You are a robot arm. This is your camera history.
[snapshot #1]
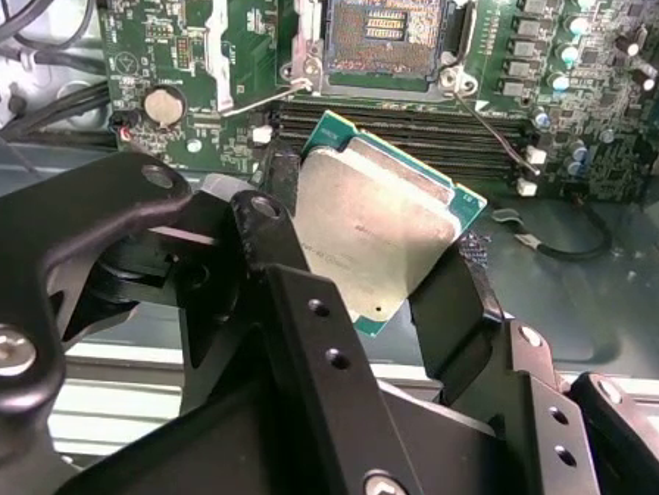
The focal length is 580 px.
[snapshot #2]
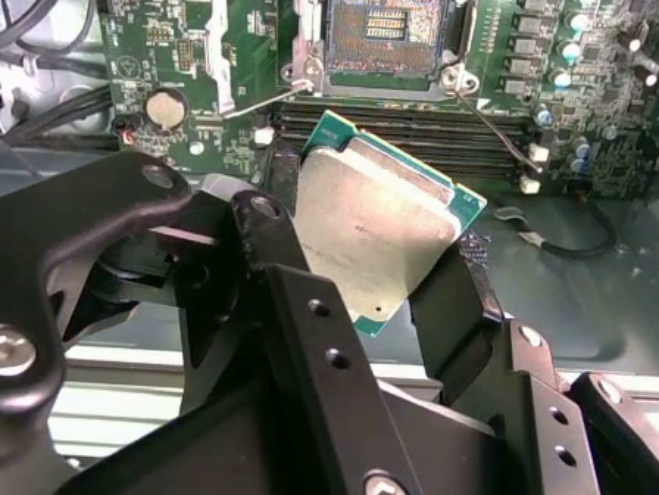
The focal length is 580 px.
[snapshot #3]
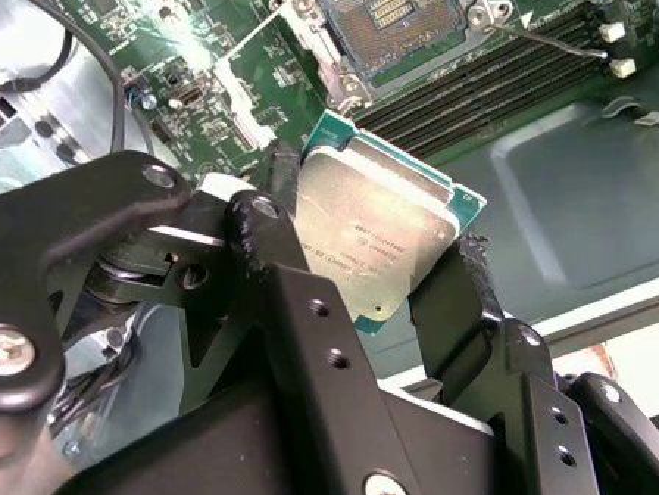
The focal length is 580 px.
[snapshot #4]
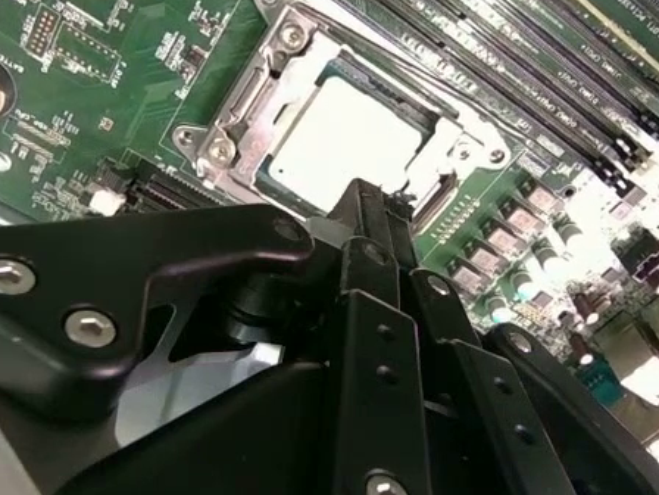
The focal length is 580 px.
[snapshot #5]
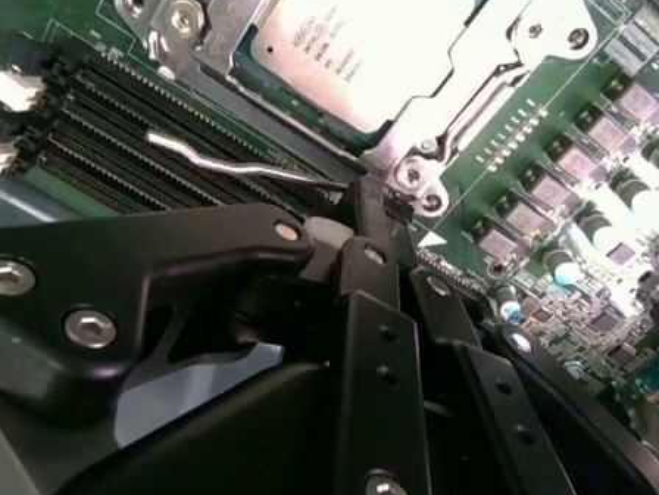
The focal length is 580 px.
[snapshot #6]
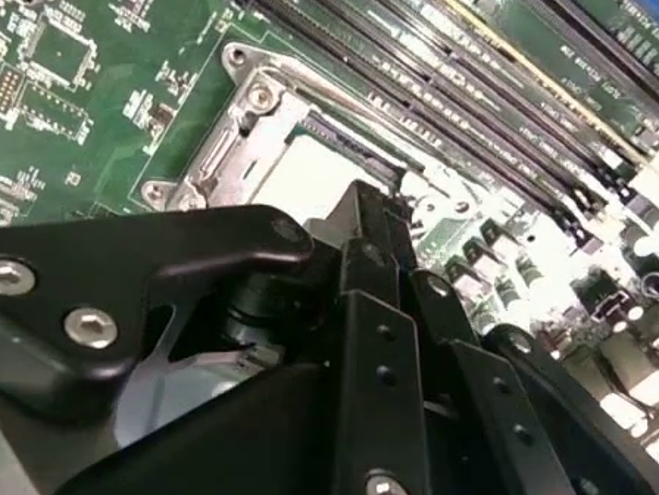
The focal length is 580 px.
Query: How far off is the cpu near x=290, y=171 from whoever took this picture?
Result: Approx. 19.4 cm.
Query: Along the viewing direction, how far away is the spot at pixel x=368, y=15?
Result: Approx. 17.4 cm.
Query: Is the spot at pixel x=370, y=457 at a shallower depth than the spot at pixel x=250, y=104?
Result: Yes.
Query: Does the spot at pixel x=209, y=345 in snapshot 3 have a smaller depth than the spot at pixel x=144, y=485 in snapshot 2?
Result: No.
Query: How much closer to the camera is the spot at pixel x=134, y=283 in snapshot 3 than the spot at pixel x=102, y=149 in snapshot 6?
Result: 8.8 cm.
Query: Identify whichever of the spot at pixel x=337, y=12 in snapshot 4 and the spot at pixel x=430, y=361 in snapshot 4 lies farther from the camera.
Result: The spot at pixel x=337, y=12 in snapshot 4.
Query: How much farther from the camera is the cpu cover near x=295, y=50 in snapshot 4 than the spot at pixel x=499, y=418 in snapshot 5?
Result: 9.8 cm.
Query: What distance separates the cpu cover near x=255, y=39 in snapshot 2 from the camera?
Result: Approx. 29.4 cm.
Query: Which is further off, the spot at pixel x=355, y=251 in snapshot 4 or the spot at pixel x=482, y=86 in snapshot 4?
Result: The spot at pixel x=482, y=86 in snapshot 4.
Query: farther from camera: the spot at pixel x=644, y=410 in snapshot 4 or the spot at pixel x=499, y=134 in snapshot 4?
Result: The spot at pixel x=644, y=410 in snapshot 4.
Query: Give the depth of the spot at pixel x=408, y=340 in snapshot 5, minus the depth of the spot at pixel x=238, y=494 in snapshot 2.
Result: 3.0 cm.
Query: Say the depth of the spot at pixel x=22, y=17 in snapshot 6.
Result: Approx. 17.2 cm.
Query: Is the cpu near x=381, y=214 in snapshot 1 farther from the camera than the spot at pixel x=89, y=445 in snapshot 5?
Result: Yes.
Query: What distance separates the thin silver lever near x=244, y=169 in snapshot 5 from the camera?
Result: Approx. 16.0 cm.
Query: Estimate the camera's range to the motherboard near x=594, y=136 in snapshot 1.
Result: Approx. 32.0 cm.
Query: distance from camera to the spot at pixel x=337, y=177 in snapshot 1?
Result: Approx. 13.8 cm.
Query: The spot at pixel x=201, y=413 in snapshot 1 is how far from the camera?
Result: Approx. 7.3 cm.
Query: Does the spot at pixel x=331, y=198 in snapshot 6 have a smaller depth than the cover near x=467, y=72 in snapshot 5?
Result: No.
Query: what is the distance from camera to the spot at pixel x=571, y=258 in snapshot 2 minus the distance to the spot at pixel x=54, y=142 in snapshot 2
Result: Approx. -4.6 cm.
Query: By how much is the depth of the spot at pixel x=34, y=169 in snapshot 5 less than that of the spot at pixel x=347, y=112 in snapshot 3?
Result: 15.3 cm.
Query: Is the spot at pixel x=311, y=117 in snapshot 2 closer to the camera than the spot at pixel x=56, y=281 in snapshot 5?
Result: No.
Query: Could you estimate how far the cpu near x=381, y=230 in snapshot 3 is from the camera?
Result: Approx. 14.3 cm.
